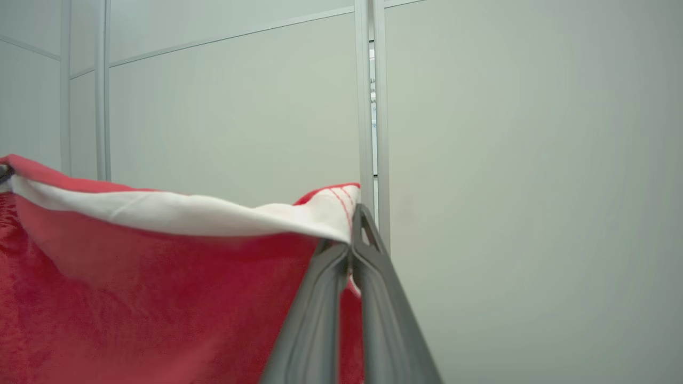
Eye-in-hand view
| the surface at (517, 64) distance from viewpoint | 64 centimeters |
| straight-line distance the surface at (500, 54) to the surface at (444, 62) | 13 centimeters |
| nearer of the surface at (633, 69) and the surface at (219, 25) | the surface at (633, 69) |
